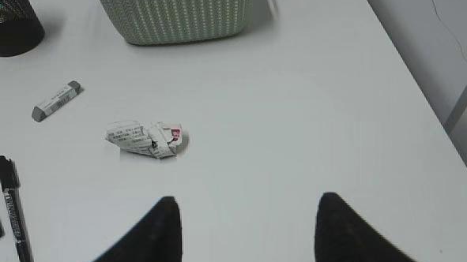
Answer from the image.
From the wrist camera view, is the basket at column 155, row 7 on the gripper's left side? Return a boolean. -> true
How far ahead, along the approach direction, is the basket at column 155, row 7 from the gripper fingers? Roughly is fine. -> 42 cm
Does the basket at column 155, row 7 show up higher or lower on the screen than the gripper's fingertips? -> higher
